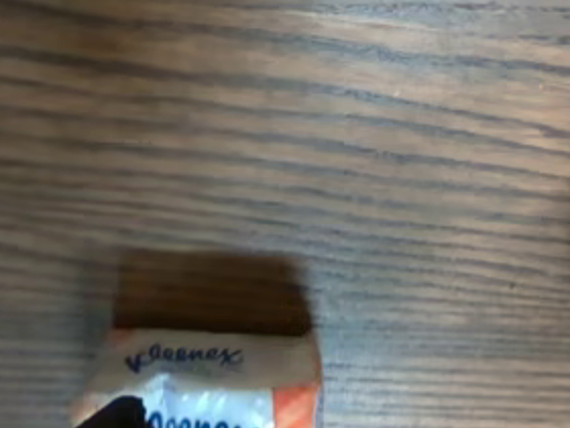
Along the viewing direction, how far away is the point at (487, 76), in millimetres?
Approximately 144 mm
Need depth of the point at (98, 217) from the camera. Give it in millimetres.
Approximately 154 mm
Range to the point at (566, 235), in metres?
Approximately 0.159 m
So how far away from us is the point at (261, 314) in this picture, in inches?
Approximately 6.5 in
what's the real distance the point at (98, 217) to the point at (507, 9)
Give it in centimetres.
Approximately 10.2 cm
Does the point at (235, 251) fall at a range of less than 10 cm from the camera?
No
